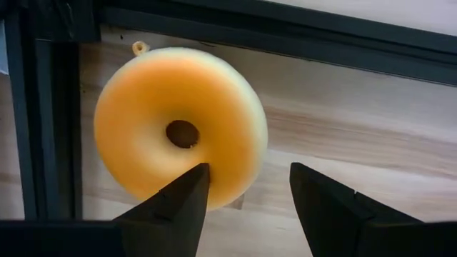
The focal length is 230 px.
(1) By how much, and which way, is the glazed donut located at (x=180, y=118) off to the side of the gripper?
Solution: 3.2 cm left
